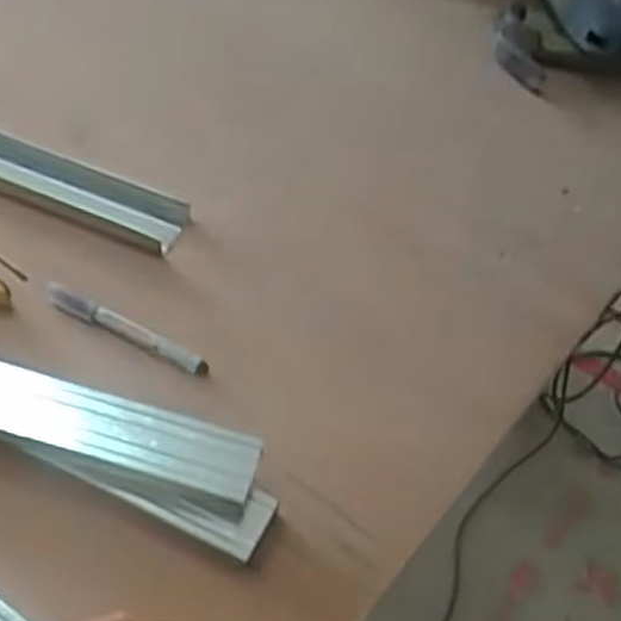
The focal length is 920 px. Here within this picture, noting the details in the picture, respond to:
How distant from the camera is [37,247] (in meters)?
0.692

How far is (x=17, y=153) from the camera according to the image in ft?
2.407

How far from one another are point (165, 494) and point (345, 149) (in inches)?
22.83

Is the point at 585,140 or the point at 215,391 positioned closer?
the point at 215,391

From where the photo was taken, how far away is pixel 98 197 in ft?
2.364

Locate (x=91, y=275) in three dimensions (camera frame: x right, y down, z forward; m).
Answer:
(-0.162, -0.025, 0.672)

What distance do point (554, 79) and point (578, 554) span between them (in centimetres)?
80.9

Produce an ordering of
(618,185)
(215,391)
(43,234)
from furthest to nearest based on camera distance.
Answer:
(618,185)
(43,234)
(215,391)

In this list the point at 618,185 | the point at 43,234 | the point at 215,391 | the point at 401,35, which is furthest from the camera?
the point at 401,35

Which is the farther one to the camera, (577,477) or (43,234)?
(577,477)

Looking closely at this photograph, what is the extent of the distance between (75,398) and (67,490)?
5.9 centimetres

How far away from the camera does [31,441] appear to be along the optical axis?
1.845 feet

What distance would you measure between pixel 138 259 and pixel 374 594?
0.308 meters

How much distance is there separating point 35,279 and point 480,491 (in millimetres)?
936

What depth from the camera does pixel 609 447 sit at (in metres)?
1.549

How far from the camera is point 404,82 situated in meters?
1.065

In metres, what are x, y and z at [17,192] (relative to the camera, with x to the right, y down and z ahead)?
(-0.230, -0.091, 0.719)

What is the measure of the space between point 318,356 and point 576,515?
0.943m

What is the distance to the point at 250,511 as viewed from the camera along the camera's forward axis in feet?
1.829

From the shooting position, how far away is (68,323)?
2.155 ft

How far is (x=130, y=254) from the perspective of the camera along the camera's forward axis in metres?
0.694

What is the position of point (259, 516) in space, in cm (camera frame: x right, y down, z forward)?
(-3.2, 12.8, 55.7)

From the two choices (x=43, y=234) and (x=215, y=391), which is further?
(x=43, y=234)
